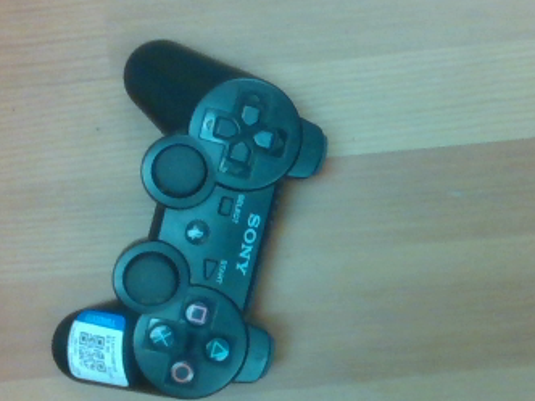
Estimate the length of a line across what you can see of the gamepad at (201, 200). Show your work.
Actual size ≈ 13.0 cm
Endpoints: (150, 392), (236, 70)
Apparent size = √((236 - 150)² + (392 - 70)²) = 333 px
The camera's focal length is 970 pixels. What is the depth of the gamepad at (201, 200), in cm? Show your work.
Distance from the camera = focal length · actual size / apparent size = 970 · 13.0 / 333 = 37.9 cm
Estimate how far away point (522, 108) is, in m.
0.417
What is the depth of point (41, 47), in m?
0.419
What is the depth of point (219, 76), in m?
0.381
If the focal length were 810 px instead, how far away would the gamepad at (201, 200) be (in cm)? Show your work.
Distance from the camera = focal length · actual size / apparent size = 810 · 13.0 / 333 = 31.6 cm
